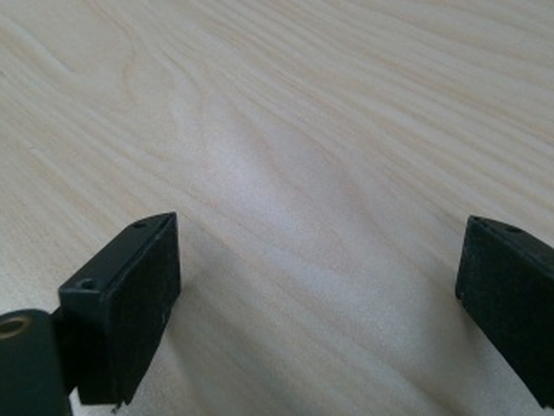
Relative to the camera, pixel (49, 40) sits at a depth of 15.7 cm.
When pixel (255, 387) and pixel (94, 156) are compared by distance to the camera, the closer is pixel (255, 387).
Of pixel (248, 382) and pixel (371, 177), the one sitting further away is pixel (371, 177).
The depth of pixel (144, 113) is 13.6 cm.
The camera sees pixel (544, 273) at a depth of 6.2 cm.
